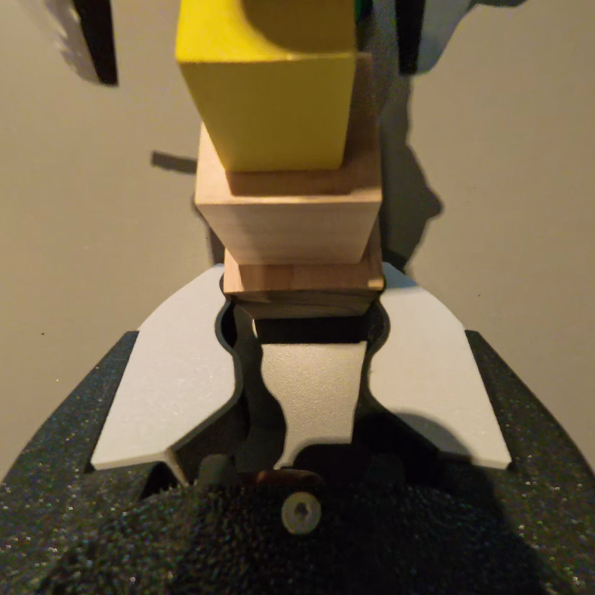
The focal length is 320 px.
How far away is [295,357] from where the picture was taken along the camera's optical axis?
5.72 inches

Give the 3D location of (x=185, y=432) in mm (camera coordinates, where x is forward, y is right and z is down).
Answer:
(66, -22, 27)

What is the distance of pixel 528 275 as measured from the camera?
14.8 centimetres

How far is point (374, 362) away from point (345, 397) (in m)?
0.06

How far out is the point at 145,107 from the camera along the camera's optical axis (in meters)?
0.19

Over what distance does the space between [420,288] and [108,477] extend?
101mm

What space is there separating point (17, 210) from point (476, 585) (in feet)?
0.76

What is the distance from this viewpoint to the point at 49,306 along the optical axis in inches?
6.23

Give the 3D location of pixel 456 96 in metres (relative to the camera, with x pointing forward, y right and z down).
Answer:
(0.176, 0.089, -0.112)

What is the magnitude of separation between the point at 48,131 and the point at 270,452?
0.21 m

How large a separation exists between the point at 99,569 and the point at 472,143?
209 millimetres

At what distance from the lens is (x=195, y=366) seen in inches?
3.18

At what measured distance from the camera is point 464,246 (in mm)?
154

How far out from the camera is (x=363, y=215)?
7.0 cm

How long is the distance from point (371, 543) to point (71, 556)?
4.3 centimetres

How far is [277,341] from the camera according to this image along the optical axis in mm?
147

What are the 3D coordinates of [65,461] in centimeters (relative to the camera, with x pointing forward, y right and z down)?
(6.1, -4.3, 3.0)

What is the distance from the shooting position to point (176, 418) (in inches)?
2.71
